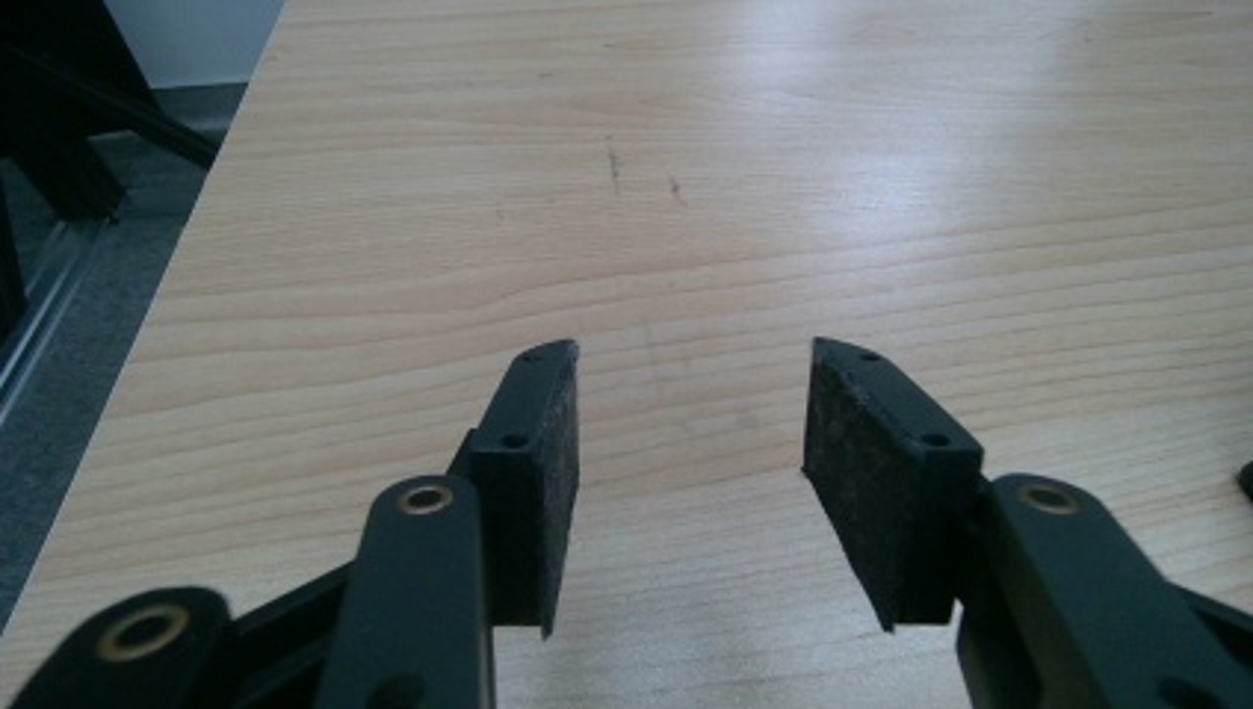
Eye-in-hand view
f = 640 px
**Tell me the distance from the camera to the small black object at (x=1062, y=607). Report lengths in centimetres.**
6.6

